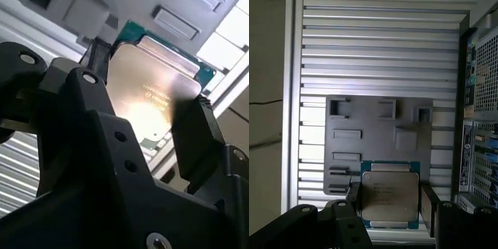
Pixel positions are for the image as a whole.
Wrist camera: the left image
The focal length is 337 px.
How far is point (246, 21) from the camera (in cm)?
41.5
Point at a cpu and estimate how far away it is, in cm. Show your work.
Position in the image: (147, 79)
Edge pixels: (110, 56), (172, 107)
Size in pixels = sqrt((172 - 110)^2 + (107 - 56)^2) = 80 px
Actual size: about 3.4 cm
Distance from the camera = focal length * actual size / size in pixels = 337 * 3.4 / 80 = 14.3 cm
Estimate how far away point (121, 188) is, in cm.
6.9
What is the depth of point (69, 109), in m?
0.098
